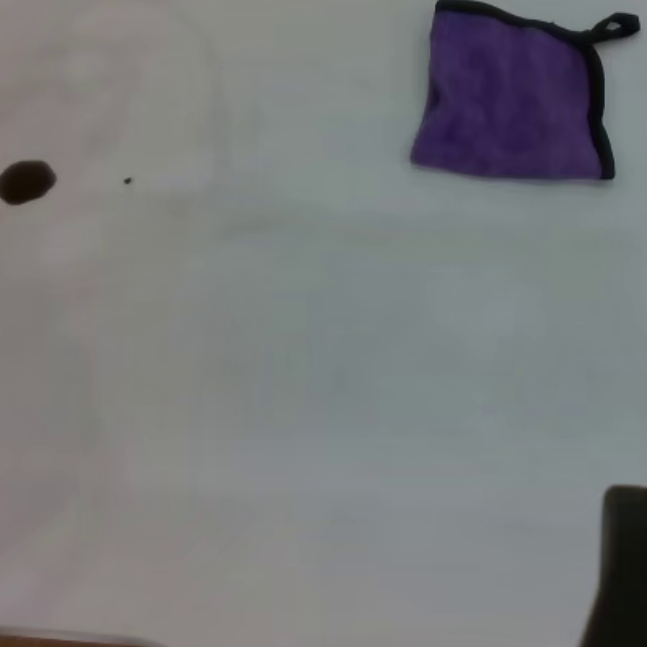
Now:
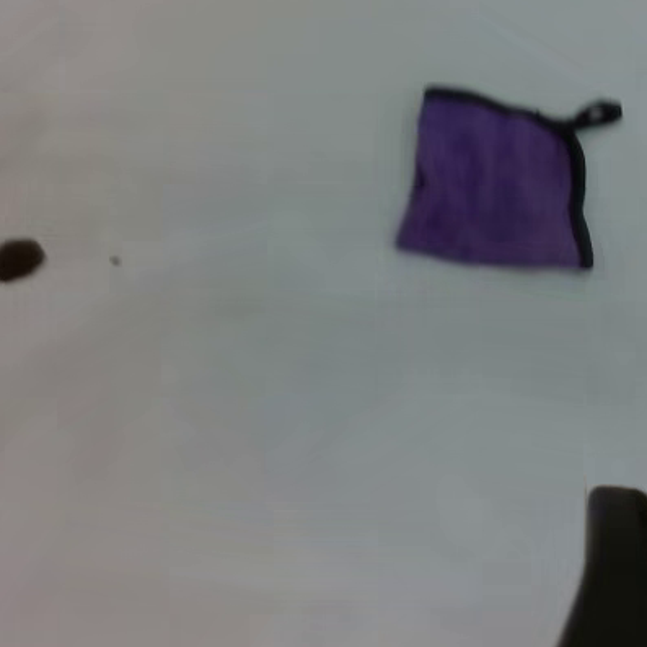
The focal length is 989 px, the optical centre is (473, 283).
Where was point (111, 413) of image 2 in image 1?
[127, 328]
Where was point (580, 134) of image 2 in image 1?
[599, 47]
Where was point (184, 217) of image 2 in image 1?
[196, 138]
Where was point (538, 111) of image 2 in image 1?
[554, 24]
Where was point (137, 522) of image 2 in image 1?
[156, 434]
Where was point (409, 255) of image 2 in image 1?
[426, 169]
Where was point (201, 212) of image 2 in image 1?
[212, 133]
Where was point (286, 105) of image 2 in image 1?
[295, 27]
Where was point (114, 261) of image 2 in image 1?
[127, 183]
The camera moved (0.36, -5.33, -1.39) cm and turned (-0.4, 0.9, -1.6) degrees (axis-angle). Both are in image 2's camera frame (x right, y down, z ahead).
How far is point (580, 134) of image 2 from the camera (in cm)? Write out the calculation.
Match in image 1: (599, 47)
Lens distortion: small
Corrected for the turn = (599, 47) rotated by (0.4, -0.9, 1.6) degrees = (590, 44)
Shift in y = 44 − 134 = -90 px
Pixels from centre = 44 − 283 = -239 px
Depth = (focal length × move down − pixels from centre × move ahead) ÷ shift = (989 × (-5.33) − (-239) × (-1.39)) ÷ (-90) = (-5271.37 − 332.21) ÷ (-90) = -5603.58 ÷ (-90) = 62.3 cm
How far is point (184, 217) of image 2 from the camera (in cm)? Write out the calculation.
Match in image 1: (196, 138)
Lens distortion: small
Corrected for the turn = (196, 138) rotated by (0.4, -0.9, 1.6) degrees = (183, 122)
Shift in y = 122 − 217 = -95 px
Pixels from centre = 122 − 283 = -161 px
Depth = (focal length × move down − pixels from centre × move ahead) ÷ shift = (989 × (-5.33) − (-161) × (-1.39)) ÷ (-95) = (-5271.37 − 223.79) ÷ (-95) = -5495.16 ÷ (-95) = 57.8 cm
